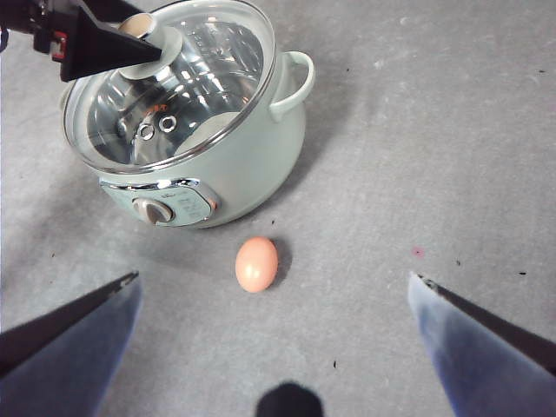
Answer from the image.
width check, the egg vs 10 cm: is it wider
Write 1 for yes and 0 for no. 0
For the egg and the lid, which is farther from the camera? lid
What is the distance between the lid at 142,117 and the pot at 189,136, measured point to point in centimeters? Just the number. 6.2
I want to know how far the pot is from the camera. I need it in centimeters. Just the number. 50.4
